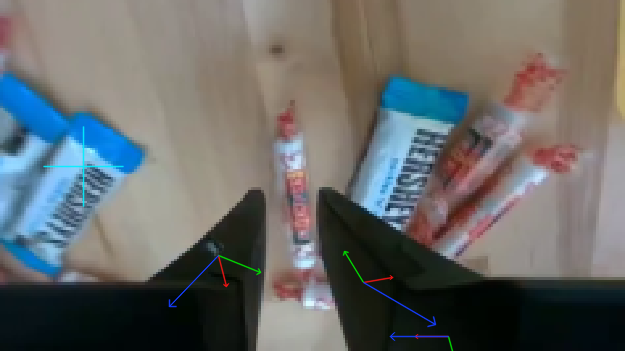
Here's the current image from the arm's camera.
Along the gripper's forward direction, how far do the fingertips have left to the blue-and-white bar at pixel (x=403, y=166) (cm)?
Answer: Still 3.7 cm.
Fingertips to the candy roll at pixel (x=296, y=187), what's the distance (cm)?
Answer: 4.9 cm.
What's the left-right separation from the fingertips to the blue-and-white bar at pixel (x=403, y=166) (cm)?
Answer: My estimate is 4.4 cm right.
